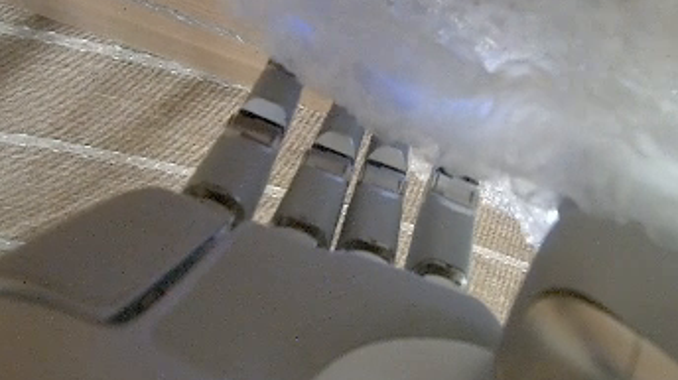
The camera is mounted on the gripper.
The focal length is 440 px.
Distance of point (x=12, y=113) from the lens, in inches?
20.5
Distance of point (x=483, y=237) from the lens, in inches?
23.6
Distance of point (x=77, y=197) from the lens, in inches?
21.3
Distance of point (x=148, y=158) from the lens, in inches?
21.3
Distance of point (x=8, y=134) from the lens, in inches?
20.6
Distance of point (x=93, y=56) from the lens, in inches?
20.5
